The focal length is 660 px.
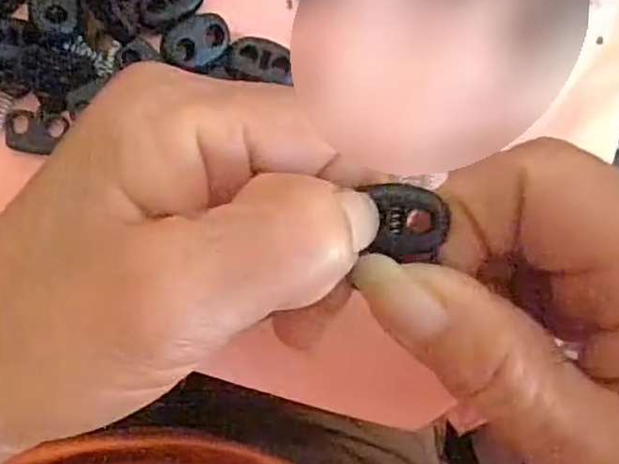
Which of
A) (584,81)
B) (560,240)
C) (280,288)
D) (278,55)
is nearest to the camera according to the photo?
(280,288)

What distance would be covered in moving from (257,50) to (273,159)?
0.256 ft

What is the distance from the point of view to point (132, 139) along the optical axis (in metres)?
0.118

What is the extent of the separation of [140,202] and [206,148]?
1.6 cm

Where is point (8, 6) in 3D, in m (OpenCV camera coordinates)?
(-0.084, -0.063, 0.174)

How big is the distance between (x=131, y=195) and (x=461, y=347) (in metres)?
0.072

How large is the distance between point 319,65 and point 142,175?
105 millimetres

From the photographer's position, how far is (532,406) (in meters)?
0.134

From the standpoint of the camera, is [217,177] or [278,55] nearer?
[217,177]

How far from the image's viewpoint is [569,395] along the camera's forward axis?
13.5cm

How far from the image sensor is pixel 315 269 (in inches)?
4.53

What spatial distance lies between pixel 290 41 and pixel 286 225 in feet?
0.365

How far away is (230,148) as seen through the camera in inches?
4.97

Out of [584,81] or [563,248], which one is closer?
[563,248]

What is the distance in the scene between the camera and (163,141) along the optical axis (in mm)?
119

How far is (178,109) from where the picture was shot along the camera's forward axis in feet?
0.394

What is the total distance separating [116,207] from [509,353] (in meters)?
0.081

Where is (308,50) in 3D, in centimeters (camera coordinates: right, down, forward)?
(-0.1, -5.6, 20.8)

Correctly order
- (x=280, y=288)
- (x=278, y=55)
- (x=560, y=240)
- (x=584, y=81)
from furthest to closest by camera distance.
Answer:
(x=584, y=81)
(x=278, y=55)
(x=560, y=240)
(x=280, y=288)

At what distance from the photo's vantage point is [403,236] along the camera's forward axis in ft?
0.472

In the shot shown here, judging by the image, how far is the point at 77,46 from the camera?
18.0 cm

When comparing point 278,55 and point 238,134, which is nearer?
point 238,134

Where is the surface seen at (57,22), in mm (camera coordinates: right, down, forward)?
(-71, -59, 178)
